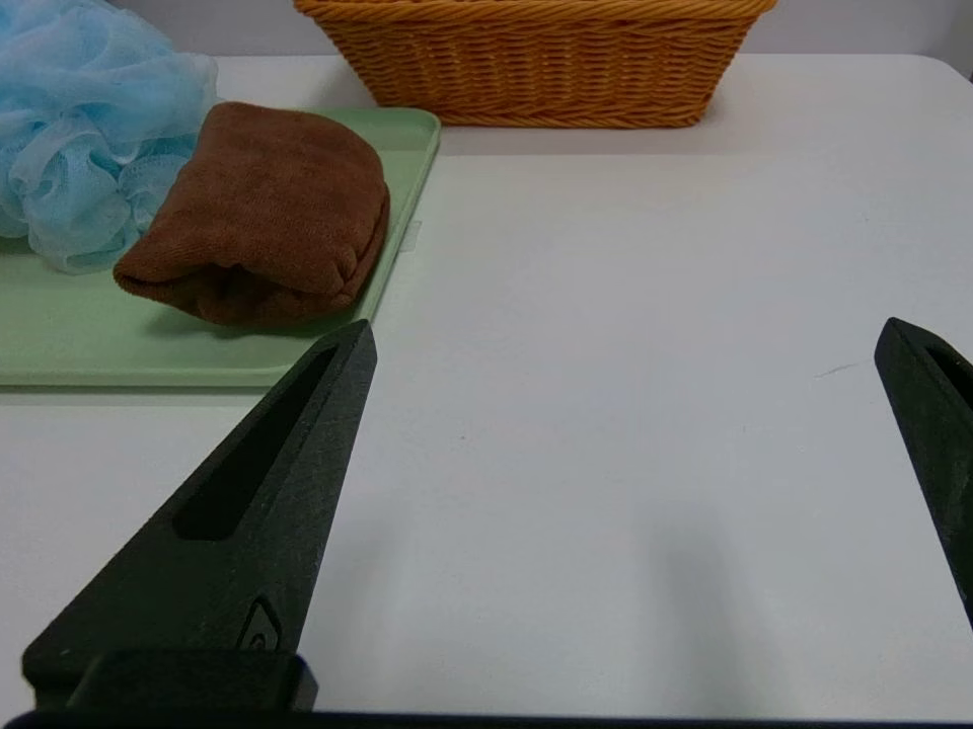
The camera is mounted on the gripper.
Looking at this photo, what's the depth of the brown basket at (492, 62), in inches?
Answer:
Depth: 16.2 inches.
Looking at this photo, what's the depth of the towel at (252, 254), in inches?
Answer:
Depth: 9.6 inches.
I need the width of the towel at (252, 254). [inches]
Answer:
The towel at (252, 254): about 3.3 inches.
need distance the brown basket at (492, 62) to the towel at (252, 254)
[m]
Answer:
I get 0.235 metres.
